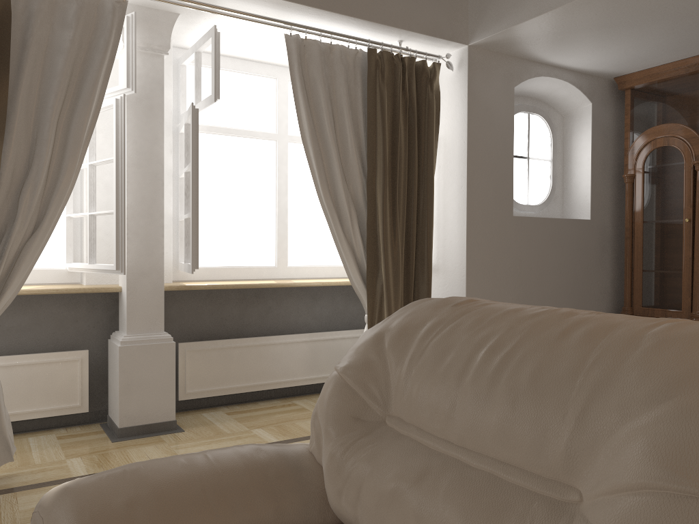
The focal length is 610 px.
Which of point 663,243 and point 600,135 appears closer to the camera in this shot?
point 663,243

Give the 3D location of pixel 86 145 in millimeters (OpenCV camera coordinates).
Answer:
(-1231, -544, 2831)

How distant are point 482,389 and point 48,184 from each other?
2.45 m

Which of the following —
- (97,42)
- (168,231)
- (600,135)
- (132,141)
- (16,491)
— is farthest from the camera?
(600,135)

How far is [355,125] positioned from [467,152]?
75 centimetres

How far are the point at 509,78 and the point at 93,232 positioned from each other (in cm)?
275

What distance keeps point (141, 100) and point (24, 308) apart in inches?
51.5

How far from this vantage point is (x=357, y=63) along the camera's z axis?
3.59 meters

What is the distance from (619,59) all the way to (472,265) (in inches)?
68.0

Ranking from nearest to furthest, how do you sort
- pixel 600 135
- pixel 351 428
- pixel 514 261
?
1. pixel 351 428
2. pixel 514 261
3. pixel 600 135

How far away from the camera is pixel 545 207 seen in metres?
4.52

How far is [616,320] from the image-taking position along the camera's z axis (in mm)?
1013

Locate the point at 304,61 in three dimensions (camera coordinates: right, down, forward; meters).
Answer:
(-0.26, -1.14, 3.43)

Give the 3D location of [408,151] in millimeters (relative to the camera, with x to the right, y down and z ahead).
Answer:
(365, -682, 3747)

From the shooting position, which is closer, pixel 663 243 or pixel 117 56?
pixel 117 56

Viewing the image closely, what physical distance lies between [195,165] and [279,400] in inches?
66.6

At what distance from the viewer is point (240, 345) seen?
3869 millimetres

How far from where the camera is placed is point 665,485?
702 mm

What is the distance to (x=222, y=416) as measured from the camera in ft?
12.0

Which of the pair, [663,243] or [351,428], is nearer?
[351,428]

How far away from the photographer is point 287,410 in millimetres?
3809

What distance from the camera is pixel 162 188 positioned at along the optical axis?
11.0ft

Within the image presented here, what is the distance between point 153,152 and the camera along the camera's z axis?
131 inches
